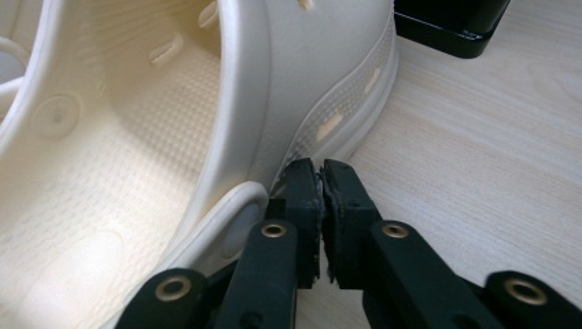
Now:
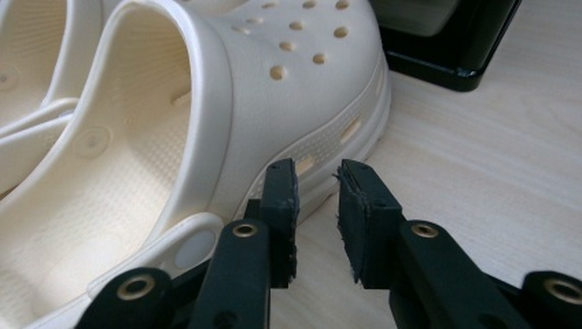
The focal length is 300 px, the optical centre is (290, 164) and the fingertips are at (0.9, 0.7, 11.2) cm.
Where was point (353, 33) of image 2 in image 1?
out of view
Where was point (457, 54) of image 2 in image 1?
[464, 16]
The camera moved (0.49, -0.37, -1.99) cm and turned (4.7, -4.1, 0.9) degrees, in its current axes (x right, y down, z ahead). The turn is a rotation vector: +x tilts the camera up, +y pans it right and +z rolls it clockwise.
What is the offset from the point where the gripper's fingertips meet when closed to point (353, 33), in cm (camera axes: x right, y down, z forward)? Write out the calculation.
Match in image 1: out of view, so can't triangulate
Depth ≈ 13.9 cm
Right of the camera = (x − centre x) × depth / focal length = (353 − 290) × 13.9 / 300 = 2.9 cm
Down from the camera = (y − centre y) × depth / focal length = (33 − 164) × 13.9 / 300 = -6.1 cm
Offset = (right, down, depth) − fingertips = (2.9, -6.1, 13.9) − (0.9, 0.7, 11.2) = (2.0, -6.8, 2.7) cm
Would the fingertips close on that exact spot? no
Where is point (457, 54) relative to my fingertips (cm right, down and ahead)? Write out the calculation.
Match in image 1: (464, 16)
Lens distortion: small
With the camera's turn undone = (464, 16) rotated by (-4.7, 4.1, -0.9) degrees = (484, 37)
Parallax in x = 484 − 457 = 27 px
Pixels from centre = 484 − 290 = 194 px
Depth = (focal length × move right − pixels from centre × move ahead) / parallax = (300 × 0.49 − 194 × (-1.99)) / 27 = (147 − (-386.06)) / 27 = 533.06 / 27 = 19.7 cm
Right of the camera ≈ 11.1 cm
Down from the camera ≈ -7.3 cm
Offset = (right, down, depth) − fingertips = (11.1, -7.3, 19.7) − (0.9, 0.7, 11.2) = (10.2, -8.0, 8.5) cm
Would the fingertips close on that exact spot? no
